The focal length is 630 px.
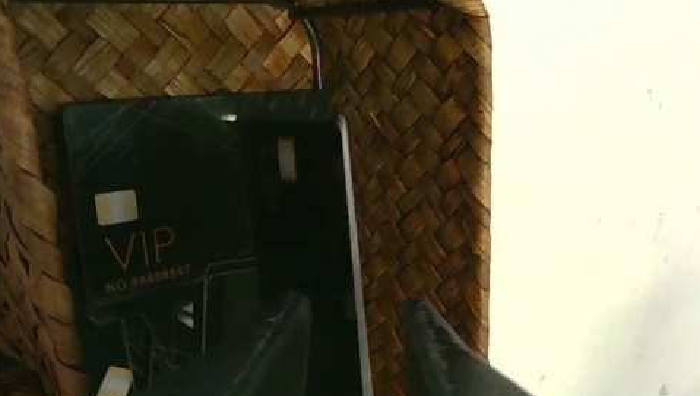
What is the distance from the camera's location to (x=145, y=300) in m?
0.183

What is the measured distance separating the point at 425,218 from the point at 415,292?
26mm

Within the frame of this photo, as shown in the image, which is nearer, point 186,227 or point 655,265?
point 186,227

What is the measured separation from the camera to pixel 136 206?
0.178 metres

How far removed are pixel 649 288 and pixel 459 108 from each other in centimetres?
30.5

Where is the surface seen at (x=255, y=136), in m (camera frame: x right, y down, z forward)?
(-0.028, -0.018, 0.194)

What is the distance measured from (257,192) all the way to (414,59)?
2.42 inches

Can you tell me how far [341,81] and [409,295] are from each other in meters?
0.073

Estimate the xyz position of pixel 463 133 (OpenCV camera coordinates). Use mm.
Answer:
(31, -17, 169)

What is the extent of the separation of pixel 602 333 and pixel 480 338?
9.35 inches

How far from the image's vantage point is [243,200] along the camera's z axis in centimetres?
19.9

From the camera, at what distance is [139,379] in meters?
0.192

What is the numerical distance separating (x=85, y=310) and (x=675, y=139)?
0.361 m

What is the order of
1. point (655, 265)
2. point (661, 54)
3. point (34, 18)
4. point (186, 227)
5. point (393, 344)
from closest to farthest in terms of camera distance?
point (34, 18), point (186, 227), point (393, 344), point (661, 54), point (655, 265)

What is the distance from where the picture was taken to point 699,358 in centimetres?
48.8

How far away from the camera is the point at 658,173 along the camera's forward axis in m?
0.387

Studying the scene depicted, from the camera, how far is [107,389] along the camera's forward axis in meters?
0.187

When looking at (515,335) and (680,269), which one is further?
(680,269)

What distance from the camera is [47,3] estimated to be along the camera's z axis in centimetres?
16.6

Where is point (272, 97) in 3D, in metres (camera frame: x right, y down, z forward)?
(-0.024, -0.031, 0.201)

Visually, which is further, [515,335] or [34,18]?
[515,335]

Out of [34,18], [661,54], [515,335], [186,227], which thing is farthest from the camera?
[661,54]

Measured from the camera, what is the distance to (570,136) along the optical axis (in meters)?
0.322
